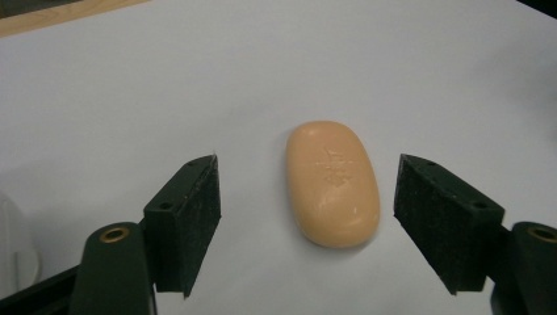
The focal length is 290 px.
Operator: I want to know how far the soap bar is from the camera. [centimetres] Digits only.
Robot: 17.7
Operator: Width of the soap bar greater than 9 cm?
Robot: No
